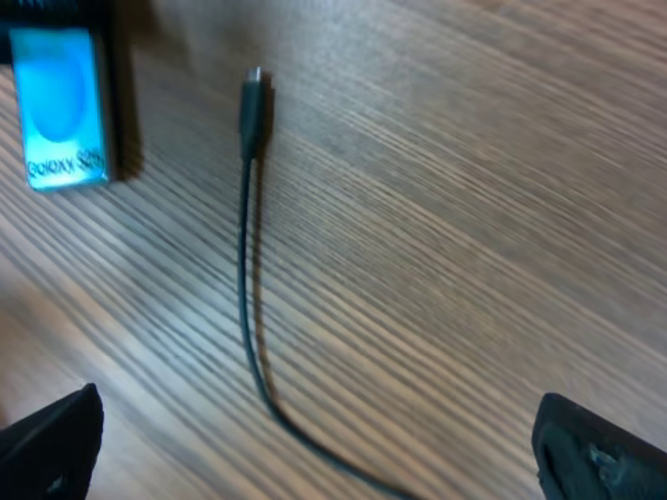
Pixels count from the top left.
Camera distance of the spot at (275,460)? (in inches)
About 8.8 in.
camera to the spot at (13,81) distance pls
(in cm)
Somewhere near 26.1 cm.
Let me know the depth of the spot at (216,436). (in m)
0.234 m.
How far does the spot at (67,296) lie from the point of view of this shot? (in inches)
10.4 in, roughly.
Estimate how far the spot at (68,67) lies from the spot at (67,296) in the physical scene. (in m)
Straight line: 0.130 m.
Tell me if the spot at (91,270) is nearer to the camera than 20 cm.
No.
